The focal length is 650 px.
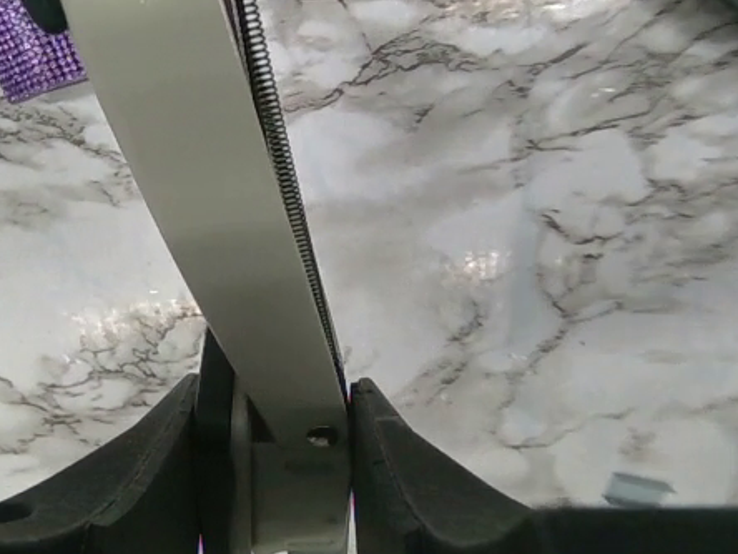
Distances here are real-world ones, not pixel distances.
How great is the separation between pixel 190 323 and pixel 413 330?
0.285 ft

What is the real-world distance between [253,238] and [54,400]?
0.194 metres

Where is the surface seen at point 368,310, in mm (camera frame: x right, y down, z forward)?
(-1, 13, 253)

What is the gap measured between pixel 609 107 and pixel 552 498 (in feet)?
0.538

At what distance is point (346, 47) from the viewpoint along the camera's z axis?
0.223 metres

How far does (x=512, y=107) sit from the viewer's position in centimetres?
23.5

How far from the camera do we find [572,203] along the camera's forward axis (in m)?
0.248

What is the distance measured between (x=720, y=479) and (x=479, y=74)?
20.6cm

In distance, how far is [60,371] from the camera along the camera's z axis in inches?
9.74

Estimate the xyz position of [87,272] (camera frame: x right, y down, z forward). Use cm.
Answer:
(-10.6, -0.2, 23.7)

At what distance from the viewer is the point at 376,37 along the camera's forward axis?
0.223m

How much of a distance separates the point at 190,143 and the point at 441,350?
18.5 centimetres

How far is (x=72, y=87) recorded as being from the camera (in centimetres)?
21.7

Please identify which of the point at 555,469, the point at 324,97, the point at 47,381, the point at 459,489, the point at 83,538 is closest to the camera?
the point at 83,538

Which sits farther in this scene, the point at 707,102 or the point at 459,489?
the point at 707,102

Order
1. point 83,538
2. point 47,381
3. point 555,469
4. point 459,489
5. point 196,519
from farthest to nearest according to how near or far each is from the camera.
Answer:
point 555,469, point 47,381, point 196,519, point 459,489, point 83,538

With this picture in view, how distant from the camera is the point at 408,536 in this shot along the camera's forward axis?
2.43 inches

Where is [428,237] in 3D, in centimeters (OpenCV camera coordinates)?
(2.1, -1.5, 24.6)

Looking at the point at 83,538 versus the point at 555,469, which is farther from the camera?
the point at 555,469

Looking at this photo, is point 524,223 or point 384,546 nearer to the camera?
point 384,546

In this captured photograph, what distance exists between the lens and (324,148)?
23.3 centimetres

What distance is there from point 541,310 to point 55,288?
187 millimetres

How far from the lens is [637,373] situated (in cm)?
27.3
